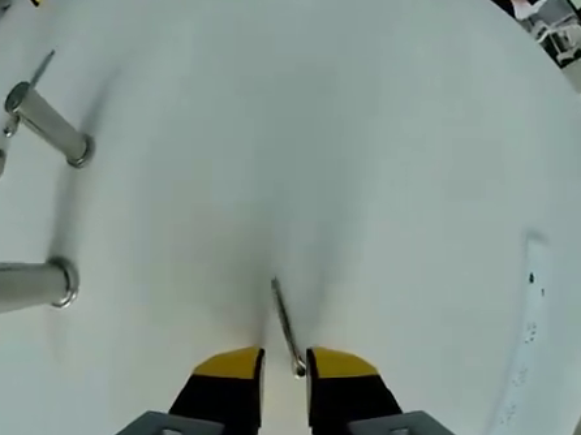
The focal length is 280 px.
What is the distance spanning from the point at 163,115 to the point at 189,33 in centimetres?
6.4

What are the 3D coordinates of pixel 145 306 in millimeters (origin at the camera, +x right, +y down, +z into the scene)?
(-66, 41, 110)

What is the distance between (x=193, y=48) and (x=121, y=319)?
0.15m

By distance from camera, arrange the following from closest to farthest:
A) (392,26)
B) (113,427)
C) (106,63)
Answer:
(113,427) → (106,63) → (392,26)

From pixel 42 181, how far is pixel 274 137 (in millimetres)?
132

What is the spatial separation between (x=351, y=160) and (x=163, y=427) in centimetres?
14.1

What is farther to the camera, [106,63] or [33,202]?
[106,63]

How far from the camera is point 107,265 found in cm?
10.9

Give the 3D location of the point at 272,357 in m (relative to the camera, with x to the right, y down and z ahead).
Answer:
(-0.007, 0.066, 0.119)

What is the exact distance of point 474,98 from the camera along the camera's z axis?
184 mm

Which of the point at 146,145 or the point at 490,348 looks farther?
the point at 490,348

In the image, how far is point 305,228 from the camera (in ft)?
0.43

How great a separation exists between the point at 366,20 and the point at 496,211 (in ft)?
0.58

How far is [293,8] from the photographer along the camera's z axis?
0.515ft

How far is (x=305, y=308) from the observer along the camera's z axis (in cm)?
12.6

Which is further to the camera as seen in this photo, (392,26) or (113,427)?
(392,26)

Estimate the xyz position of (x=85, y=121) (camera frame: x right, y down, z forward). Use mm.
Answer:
(-112, -55, 115)

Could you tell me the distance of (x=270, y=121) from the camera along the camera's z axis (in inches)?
5.40

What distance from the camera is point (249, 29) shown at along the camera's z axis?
0.478ft

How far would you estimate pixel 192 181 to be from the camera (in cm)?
12.4

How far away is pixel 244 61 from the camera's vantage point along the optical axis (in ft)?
0.46

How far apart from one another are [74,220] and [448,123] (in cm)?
24.0

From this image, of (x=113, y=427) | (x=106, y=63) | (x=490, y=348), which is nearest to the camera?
(x=113, y=427)
